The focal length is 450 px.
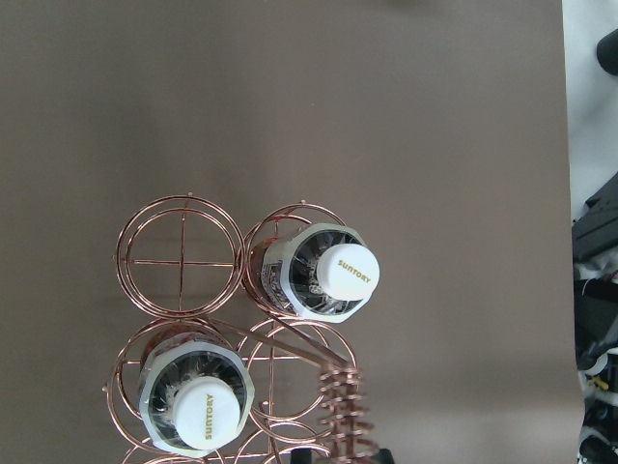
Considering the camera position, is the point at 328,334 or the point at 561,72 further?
the point at 561,72

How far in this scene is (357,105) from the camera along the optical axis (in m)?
0.521

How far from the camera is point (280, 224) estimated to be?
1.588ft

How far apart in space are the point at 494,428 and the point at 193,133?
46.9 cm

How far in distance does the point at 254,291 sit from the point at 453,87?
361 millimetres

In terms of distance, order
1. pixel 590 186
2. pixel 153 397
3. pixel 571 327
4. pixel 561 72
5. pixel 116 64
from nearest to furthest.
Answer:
1. pixel 153 397
2. pixel 116 64
3. pixel 571 327
4. pixel 561 72
5. pixel 590 186

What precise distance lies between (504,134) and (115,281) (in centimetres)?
48.1

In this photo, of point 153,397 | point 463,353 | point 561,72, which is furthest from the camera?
point 561,72

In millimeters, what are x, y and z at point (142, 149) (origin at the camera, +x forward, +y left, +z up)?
(463, 172, 88)

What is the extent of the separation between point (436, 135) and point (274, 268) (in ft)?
1.069

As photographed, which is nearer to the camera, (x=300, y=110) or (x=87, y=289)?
(x=87, y=289)

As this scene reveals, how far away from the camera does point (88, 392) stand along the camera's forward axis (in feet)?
1.396

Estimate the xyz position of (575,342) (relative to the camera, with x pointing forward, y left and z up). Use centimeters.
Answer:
(60.0, -35.6, -14.5)

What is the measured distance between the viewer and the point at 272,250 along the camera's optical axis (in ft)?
1.050

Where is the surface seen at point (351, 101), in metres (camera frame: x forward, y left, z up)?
(0.520, -0.048, 0.154)

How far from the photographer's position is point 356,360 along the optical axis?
1.583 feet

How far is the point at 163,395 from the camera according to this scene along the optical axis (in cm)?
25.7

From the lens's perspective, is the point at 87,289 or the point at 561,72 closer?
the point at 87,289

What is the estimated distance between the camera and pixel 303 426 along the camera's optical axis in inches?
18.11

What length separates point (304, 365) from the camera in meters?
0.473

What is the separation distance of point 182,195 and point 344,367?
23.9 centimetres

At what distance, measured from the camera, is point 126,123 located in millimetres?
462

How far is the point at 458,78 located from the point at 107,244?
44.7 centimetres
